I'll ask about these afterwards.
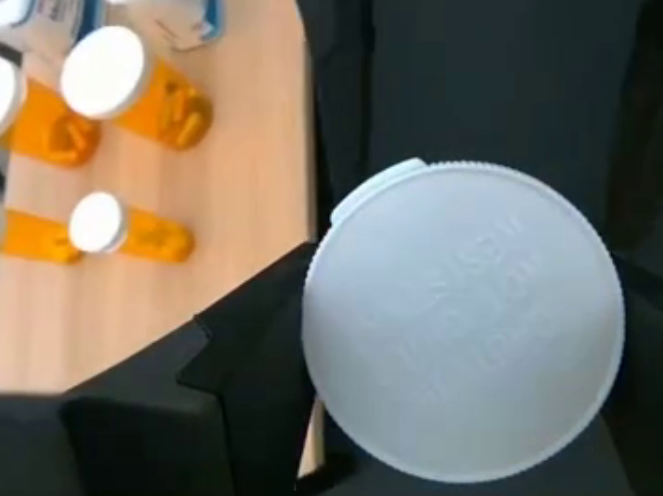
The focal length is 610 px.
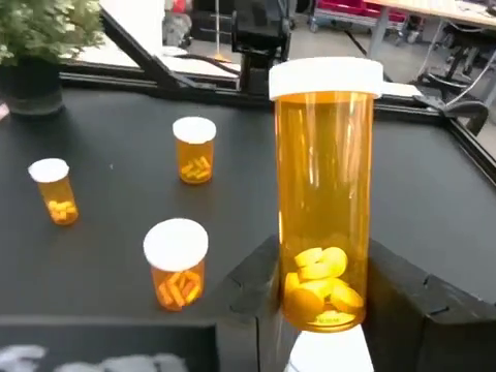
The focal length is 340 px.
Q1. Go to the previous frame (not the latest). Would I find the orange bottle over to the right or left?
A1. left

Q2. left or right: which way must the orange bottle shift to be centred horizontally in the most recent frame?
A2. left

